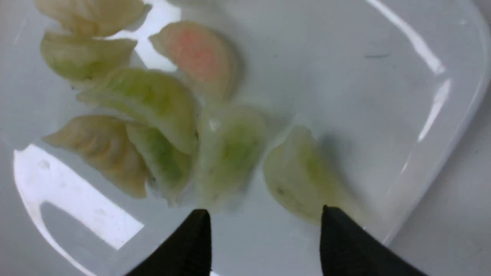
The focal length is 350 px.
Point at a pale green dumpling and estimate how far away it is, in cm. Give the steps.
Location: (303, 176)
Edge pixels: (275, 199), (329, 166)
Apparent span = √((329 − 275)² + (199 − 166)²) = 63 px
Real span ≈ 3.0 cm
Depth = focal length × real span ÷ apparent span = 350 × 3.0 ÷ 63 = 16.7 cm
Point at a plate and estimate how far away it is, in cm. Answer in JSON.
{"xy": [383, 95], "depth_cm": 15.3}
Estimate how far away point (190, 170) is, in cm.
16.8
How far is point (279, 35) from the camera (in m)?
0.157
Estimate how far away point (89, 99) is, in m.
0.174
